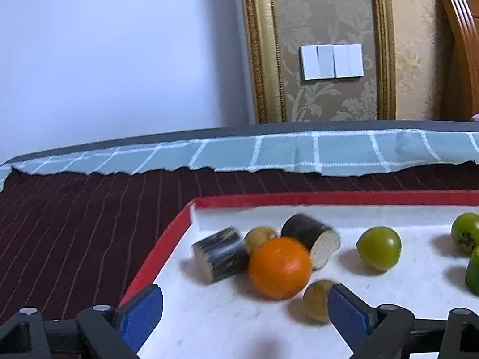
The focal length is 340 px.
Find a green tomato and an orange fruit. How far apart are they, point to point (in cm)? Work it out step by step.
Green tomato: pixel (468, 231), depth ≈ 22.6 cm
Orange fruit: pixel (280, 266), depth ≈ 21.9 cm
Difference across the image ≈ 15.7 cm
Depth difference = 22.6 - 21.9 = 0.7 cm
Total distance = √(difference across the image² + depth difference²) = √(15.7² + 0.7²) = 15.7 cm
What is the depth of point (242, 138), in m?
0.555
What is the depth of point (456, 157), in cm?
41.8
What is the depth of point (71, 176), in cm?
50.3
